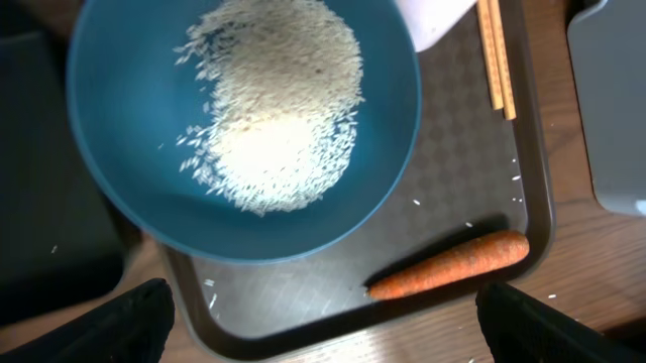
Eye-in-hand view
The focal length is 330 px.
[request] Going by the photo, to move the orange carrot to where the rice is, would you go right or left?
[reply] left
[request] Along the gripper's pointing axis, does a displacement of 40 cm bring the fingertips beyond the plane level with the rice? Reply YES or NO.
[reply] YES
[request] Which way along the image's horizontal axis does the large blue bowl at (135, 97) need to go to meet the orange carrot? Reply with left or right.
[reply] right
